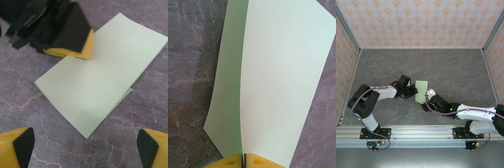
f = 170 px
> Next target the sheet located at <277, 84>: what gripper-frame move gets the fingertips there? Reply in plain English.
Reaching the sheet located at <277, 84> means the fingers travel 2.4 cm to the right, 3.0 cm up and 4.6 cm forward.
